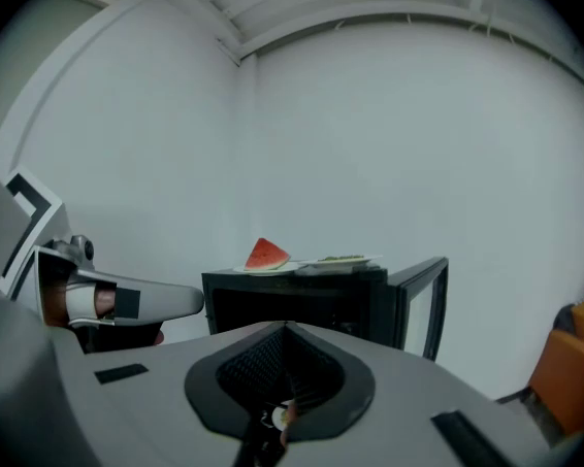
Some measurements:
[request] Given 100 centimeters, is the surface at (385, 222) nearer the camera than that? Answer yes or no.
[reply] Yes
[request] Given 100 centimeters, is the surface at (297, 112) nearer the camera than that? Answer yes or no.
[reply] Yes
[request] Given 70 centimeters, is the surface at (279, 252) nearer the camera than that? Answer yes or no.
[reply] Yes
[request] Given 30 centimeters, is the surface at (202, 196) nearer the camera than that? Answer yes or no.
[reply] No
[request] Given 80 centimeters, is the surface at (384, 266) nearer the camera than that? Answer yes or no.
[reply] Yes
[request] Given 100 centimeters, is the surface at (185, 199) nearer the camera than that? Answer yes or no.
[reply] Yes
